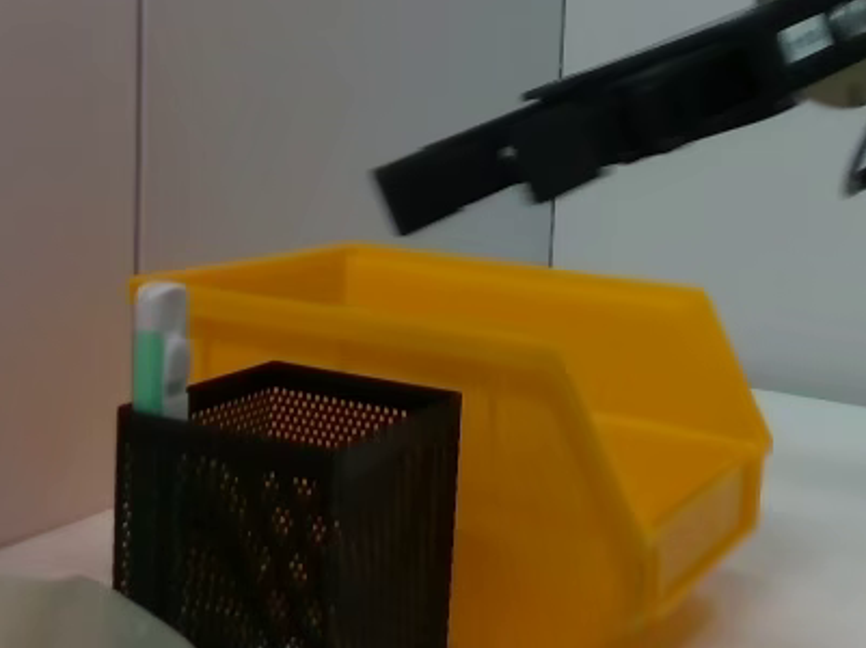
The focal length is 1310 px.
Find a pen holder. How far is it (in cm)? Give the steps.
Pixel: (286, 513)
Edge pixels: (114, 537), (451, 548)
Span in the image = √((451 − 114)² + (548 − 537)²) = 337 px
Actual span ≈ 9.7 cm
Depth = focal length × actual span / span in the image = 1310 × 9.7 / 337 = 37.7 cm
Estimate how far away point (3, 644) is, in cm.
37.0
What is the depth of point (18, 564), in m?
0.534
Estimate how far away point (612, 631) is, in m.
0.442
